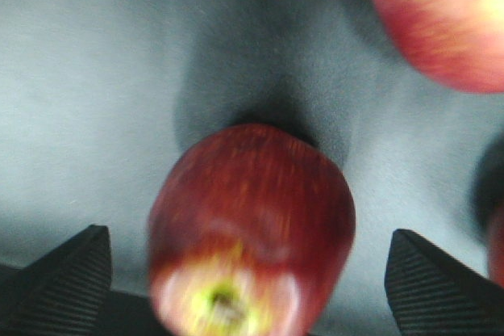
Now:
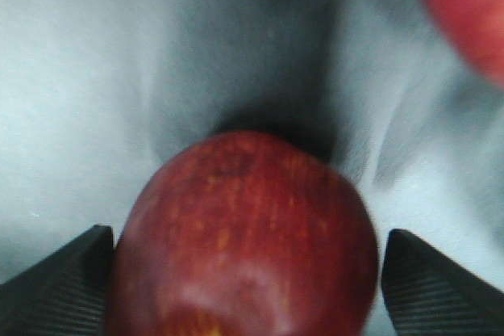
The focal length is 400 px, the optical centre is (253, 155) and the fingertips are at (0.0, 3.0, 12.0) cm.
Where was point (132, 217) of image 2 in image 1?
[172, 178]
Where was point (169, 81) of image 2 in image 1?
[195, 86]
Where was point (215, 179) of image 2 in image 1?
[238, 150]
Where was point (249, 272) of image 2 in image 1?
[261, 211]
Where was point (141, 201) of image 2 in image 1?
[178, 167]
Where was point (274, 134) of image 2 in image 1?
[278, 127]
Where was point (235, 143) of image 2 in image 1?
[251, 129]
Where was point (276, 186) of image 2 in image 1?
[282, 158]
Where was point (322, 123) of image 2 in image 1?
[314, 122]
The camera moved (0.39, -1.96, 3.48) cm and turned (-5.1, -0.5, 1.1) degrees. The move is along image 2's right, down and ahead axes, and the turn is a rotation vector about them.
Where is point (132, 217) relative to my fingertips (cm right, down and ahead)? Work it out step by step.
Same point in image 1: (172, 178)
Lens distortion: small
Corrected for the turn = (172, 178) rotated by (5.1, 0.5, -1.1) degrees = (176, 144)
Parallax in y = 144 − 217 = -73 px
Pixels from centre = 144 − 155 = -11 px
Depth = (focal length × move down − pixels from centre × move ahead) / parallax = (400 × (-1.96) − (-11) × 3.48) / (-73) = (-784 − (-38.28)) / (-73) = -745.72 / (-73) = 10.2 cm
Right of the camera = (x − centre x) × depth / focal length = (132 − 253) × 10.2 / 400 = -3.1 cm
Down from the camera = (y − centre y) × depth / focal length = (217 − 155) × 10.2 / 400 = 1.6 cm
Offset = (right, down, depth) − fingertips = (-3.1, 1.6, 10.2) − (0.0, 3.0, 12.0) = (-3.1, -1.4, -1.8) cm
If I closed now, would that point be between the fingertips? no
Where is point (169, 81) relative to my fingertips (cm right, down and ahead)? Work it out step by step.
Same point in image 1: (195, 86)
Lens distortion: small
Corrected for the turn = (195, 86) rotated by (5.1, 0.5, -1.1) degrees = (196, 50)
Parallax in y = 50 − 81 = -31 px
Pixels from centre = 50 − 155 = -105 px
Depth = (focal length × move down − pixels from centre × move ahead) / parallax = (400 × (-1.96) − (-105) × 3.48) / (-31) = (-784 − (-365.4)) / (-31) = -418.6 / (-31) = 13.5 cm
Right of the camera = (x − centre x) × depth / focal length = (169 − 253) × 13.5 / 400 = -2.8 cm
Down from the camera = (y − centre y) × depth / focal length = (81 − 155) × 13.5 / 400 = -2.5 cm
Offset = (right, down, depth) − fingertips = (-2.8, -2.5, 13.5) − (0.0, 3.0, 12.0) = (-2.8, -5.5, 1.5) cm
If I closed now, would that point be between the fingertips? no
